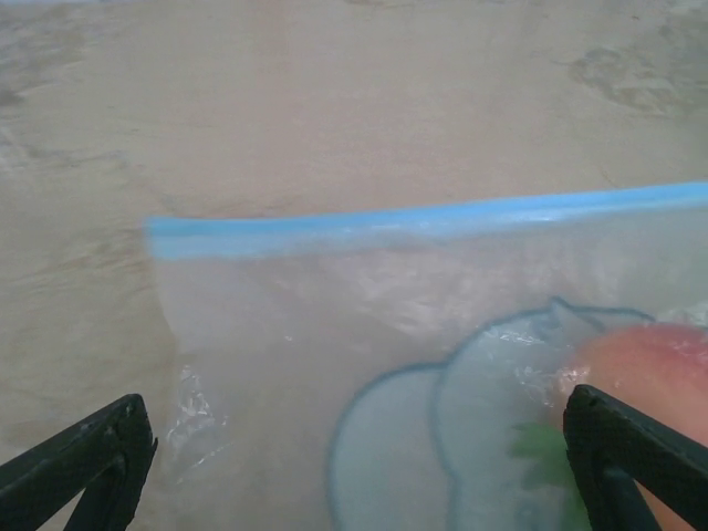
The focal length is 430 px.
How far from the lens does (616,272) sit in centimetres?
18.9

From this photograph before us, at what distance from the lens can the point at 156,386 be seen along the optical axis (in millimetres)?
155

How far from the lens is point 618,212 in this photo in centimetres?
21.0

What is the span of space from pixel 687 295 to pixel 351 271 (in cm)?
14.4

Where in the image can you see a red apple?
[647,377]

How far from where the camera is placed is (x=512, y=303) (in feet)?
0.585

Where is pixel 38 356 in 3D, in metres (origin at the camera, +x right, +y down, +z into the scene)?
(-0.118, 0.036, 0.161)

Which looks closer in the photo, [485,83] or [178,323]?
[178,323]

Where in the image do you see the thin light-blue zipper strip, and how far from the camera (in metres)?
(420, 221), 0.205 metres

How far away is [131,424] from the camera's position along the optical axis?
8.9cm

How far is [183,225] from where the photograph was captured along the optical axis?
0.662 ft

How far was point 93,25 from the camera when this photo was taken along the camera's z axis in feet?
1.055

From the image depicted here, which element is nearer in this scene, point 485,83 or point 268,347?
point 268,347

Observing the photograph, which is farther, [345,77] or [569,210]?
[345,77]

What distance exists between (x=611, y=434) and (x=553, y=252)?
0.129 meters

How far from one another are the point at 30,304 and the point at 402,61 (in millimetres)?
257

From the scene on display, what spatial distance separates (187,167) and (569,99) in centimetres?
23.4

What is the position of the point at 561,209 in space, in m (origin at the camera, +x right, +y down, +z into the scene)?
(0.104, -0.026, 0.211)

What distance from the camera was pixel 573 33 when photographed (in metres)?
0.323
